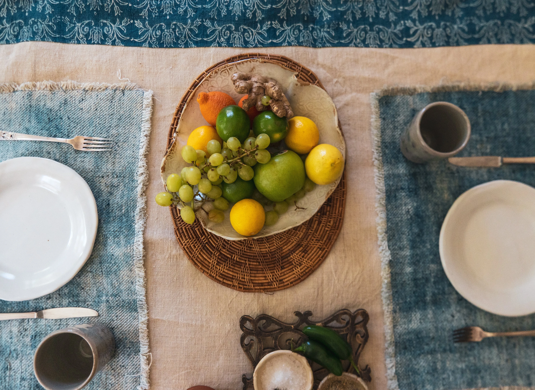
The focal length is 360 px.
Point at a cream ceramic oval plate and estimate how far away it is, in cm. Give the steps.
Position in the image: (299, 105)
Edges: (229, 238), (282, 66)
Size in pixels = √((282 − 229)² + (238 − 66)²) = 180 px
Actual size ≈ 28.5 cm
Depth = focal length × actual size ÷ size in pixels = 360 × 28.5 ÷ 180 = 57.0 cm
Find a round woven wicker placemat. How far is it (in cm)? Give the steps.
Position in the image: (269, 250)
Edges: (255, 53), (265, 290)
Size in pixels = √((265 − 255)² + (290 − 53)²) = 237 px
Actual size ≈ 39.3 cm
Depth = focal length × actual size ÷ size in pixels = 360 × 39.3 ÷ 237 = 59.7 cm
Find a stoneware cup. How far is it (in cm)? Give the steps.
Position in the image: (436, 133)
Edges: (403, 153), (466, 114)
Size in pixels = √((466 − 403)² + (153 − 114)²) = 74 px
Actual size ≈ 12.1 cm
Depth = focal length × actual size ÷ size in pixels = 360 × 12.1 ÷ 74 = 58.9 cm
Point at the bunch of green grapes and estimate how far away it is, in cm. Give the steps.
Position in the image: (212, 175)
Edges: (161, 205), (268, 136)
Size in pixels = √((268 − 161)² + (205 − 136)²) = 127 px
Actual size ≈ 18.4 cm
Depth = focal length × actual size ÷ size in pixels = 360 × 18.4 ÷ 127 = 52.2 cm
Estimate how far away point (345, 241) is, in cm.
62.2
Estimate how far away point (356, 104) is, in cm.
64.9
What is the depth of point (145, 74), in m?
0.648
